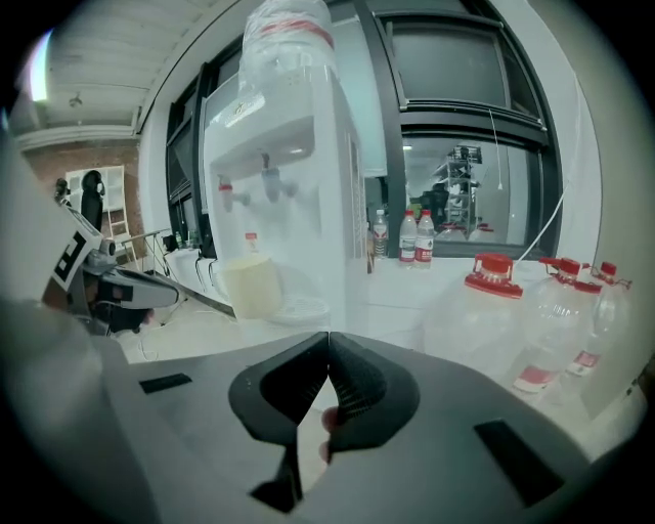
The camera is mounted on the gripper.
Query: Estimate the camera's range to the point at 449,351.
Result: 25.7 cm
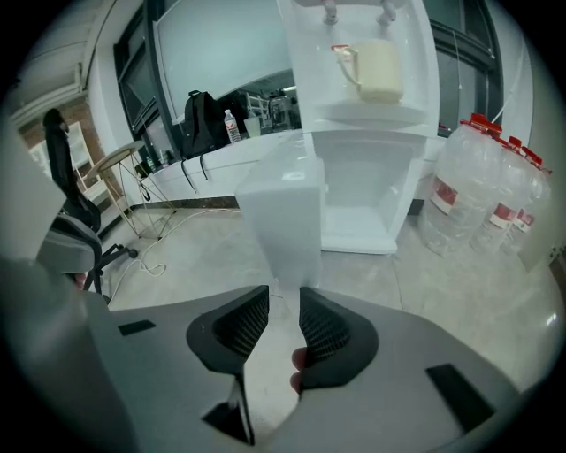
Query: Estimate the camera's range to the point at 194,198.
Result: 93.8 cm
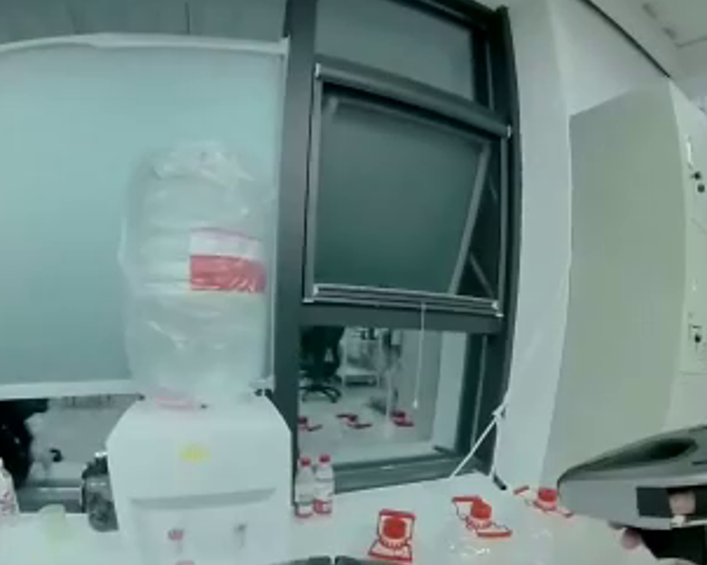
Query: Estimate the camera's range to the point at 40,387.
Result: 86.7 cm
